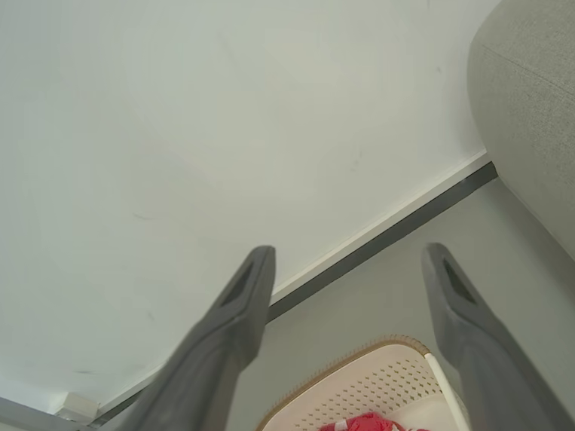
Query: Which is closer to where the photo was taken from, the spot at column 24, row 251 or the spot at column 285, row 153?
Result: the spot at column 285, row 153
Query: Please report the distance between the lens and the spot at column 359, row 386.
Result: 499 mm
Query: Please report the distance between the lens and the basket at column 362, row 392.
Result: 503 mm
